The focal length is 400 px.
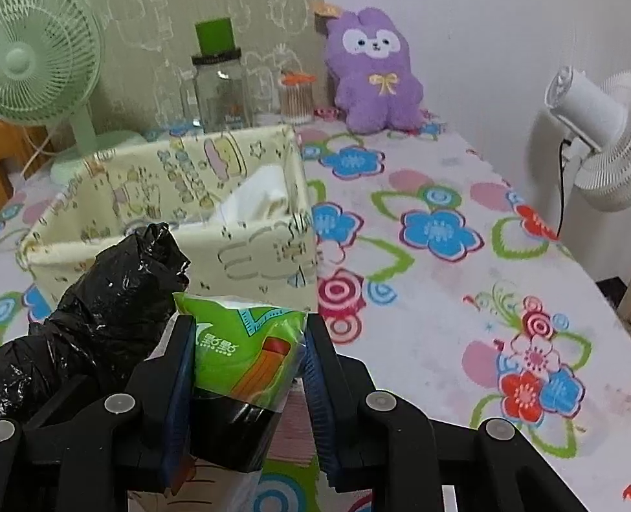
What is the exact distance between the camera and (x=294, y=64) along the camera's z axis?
629 mm

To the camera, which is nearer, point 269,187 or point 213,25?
point 269,187

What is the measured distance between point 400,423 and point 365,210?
33.6cm

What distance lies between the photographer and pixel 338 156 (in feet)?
1.661

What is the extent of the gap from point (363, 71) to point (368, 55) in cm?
2.9

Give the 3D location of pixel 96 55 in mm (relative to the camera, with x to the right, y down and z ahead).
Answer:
(-271, -255, 404)

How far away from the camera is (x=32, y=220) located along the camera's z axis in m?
0.432

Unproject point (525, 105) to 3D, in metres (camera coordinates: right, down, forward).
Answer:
(0.457, -0.302, 0.719)

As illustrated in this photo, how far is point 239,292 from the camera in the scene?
0.248m

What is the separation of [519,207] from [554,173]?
1.930 feet

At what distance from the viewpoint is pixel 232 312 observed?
113mm

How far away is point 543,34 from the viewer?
62.7 cm

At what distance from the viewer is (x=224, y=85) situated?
0.502 m

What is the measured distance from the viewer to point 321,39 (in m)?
0.606

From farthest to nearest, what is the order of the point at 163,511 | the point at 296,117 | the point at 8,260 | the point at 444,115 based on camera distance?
1. the point at 444,115
2. the point at 296,117
3. the point at 8,260
4. the point at 163,511

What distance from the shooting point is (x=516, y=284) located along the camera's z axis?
0.303 m

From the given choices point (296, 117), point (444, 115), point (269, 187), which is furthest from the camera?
point (444, 115)

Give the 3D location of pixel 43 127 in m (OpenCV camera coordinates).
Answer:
(-0.516, -0.244, 0.606)

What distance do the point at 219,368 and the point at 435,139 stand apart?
0.517m

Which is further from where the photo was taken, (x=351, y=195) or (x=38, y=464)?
(x=351, y=195)

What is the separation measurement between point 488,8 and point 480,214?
1.608ft

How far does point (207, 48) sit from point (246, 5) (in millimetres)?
154

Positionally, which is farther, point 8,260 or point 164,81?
point 164,81
